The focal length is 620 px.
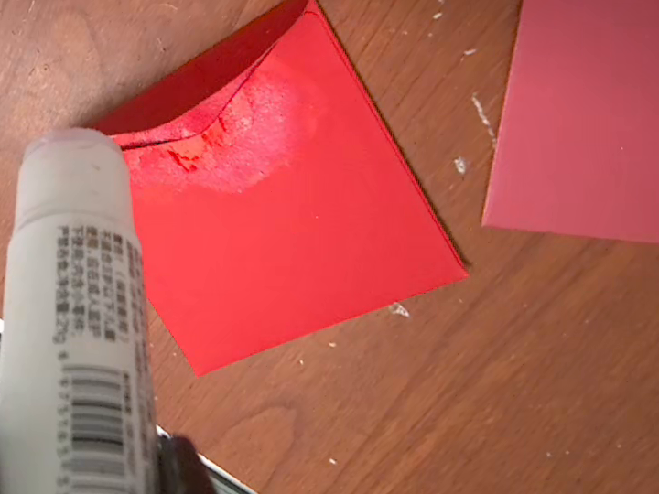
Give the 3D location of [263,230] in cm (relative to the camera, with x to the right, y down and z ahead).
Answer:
(-2.5, -0.6, 23.9)

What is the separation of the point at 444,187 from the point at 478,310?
0.045 m

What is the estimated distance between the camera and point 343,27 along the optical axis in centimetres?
21.1

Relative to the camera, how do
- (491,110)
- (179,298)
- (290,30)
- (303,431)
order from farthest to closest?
(303,431), (179,298), (491,110), (290,30)

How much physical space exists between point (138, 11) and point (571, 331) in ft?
0.589

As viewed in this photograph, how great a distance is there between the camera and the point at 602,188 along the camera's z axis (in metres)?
0.239

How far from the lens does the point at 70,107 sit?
21.5cm

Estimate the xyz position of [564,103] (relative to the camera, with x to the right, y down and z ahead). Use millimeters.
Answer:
(67, -43, 226)

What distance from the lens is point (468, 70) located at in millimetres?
220

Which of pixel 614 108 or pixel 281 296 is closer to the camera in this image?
pixel 614 108

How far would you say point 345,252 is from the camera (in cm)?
24.5

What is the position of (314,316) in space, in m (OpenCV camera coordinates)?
(-0.008, 0.024, 0.256)

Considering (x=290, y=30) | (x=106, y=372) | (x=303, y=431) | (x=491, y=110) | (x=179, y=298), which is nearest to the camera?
(x=106, y=372)

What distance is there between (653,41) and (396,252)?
0.093m

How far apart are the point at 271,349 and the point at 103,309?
0.178 m

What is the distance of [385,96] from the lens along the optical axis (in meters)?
0.222

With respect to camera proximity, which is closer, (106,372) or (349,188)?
(106,372)

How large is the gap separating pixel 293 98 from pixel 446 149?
51 mm

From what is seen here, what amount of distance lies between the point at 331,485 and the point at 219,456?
1.80 inches

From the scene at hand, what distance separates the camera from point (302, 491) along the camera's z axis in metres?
0.293

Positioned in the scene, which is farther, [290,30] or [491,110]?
[491,110]

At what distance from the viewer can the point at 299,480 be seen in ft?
0.953

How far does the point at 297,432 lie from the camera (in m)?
0.280
